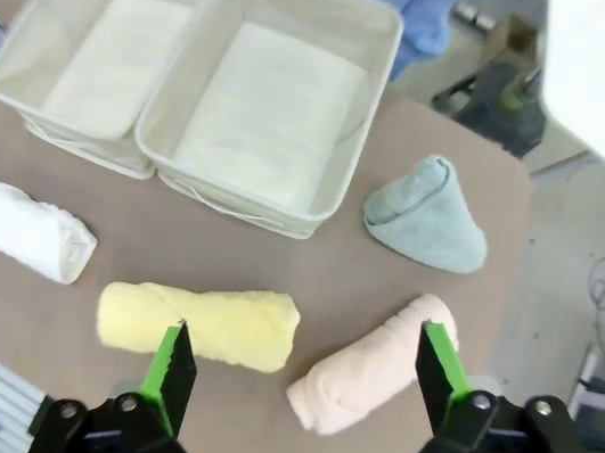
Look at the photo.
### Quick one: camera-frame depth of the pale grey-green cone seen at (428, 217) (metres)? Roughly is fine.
0.43

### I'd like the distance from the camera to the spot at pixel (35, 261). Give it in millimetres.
412

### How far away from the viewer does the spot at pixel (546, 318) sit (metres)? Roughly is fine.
1.61

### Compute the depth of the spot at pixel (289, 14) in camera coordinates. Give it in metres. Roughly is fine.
0.51

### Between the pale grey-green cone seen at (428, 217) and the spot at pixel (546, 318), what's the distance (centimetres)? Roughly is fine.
159

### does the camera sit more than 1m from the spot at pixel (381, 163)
no

